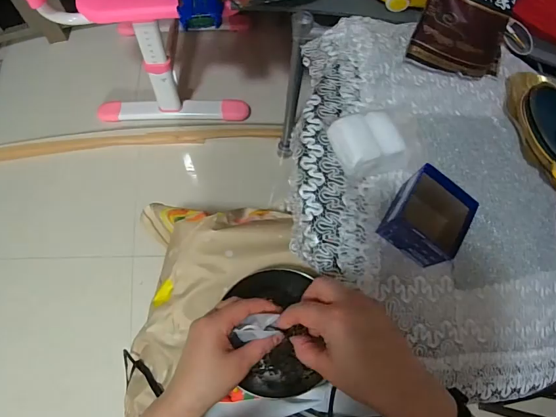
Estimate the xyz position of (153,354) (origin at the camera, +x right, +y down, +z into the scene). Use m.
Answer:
(-0.153, 0.179, 0.462)

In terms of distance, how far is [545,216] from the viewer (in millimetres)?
511

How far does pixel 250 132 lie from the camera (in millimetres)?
1072

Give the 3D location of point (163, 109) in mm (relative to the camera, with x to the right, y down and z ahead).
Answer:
(-282, -260, 984)

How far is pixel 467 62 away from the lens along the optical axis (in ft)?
1.71

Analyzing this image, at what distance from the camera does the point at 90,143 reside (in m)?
1.00

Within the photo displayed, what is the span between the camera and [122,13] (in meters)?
0.64

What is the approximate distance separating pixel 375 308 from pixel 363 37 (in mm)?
416

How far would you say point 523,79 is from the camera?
564mm

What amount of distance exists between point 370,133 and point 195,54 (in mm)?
826

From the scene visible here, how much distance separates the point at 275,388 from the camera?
44.1 centimetres

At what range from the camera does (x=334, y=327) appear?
29.8 centimetres

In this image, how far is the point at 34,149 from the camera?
0.98 m

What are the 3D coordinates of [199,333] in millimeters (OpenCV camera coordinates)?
(-71, 113, 353)
